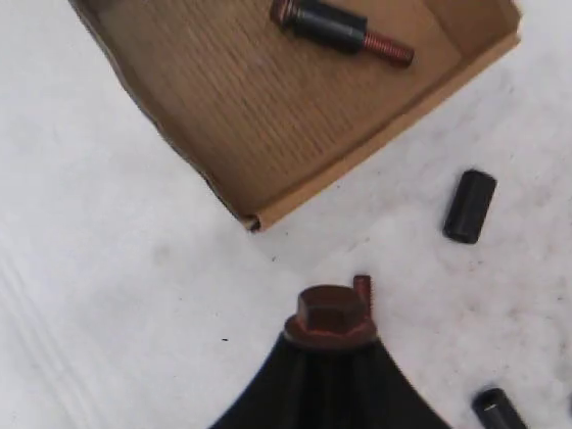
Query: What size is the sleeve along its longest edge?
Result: 1.4 in
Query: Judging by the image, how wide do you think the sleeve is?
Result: 0.7 in
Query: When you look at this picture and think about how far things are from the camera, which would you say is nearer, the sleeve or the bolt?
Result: the bolt
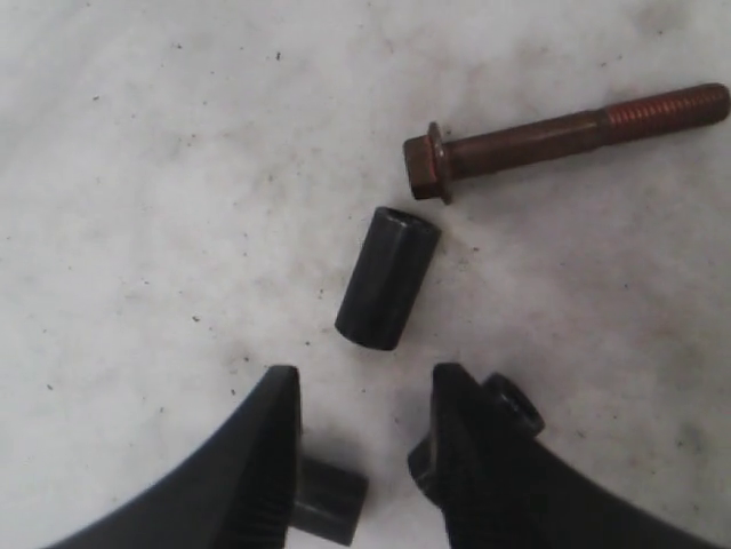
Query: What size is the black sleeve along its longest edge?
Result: 1.4 in
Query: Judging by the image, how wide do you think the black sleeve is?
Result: 0.7 in
